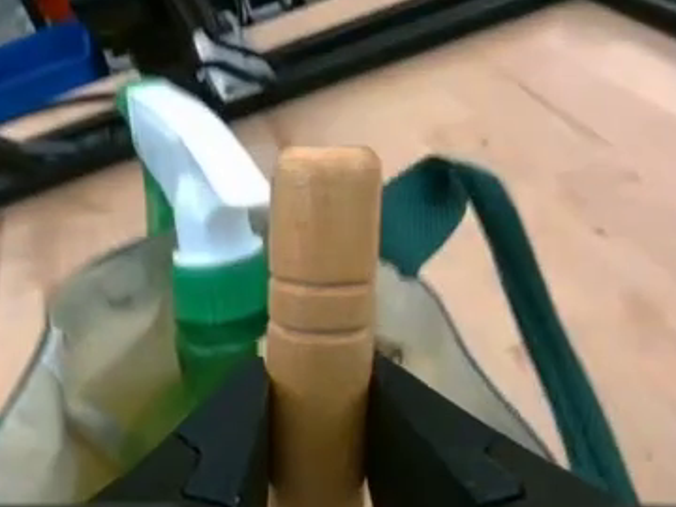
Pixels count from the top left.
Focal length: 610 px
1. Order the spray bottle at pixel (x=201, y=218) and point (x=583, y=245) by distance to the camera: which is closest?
The spray bottle at pixel (x=201, y=218).
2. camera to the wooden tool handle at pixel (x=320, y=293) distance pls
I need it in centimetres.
8.7 cm.
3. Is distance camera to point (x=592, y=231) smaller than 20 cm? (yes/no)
No.
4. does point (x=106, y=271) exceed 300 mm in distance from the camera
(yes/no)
No.
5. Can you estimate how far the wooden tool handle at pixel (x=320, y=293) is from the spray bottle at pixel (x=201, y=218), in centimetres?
8.0 cm.
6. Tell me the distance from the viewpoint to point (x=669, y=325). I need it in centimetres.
31.1 cm.
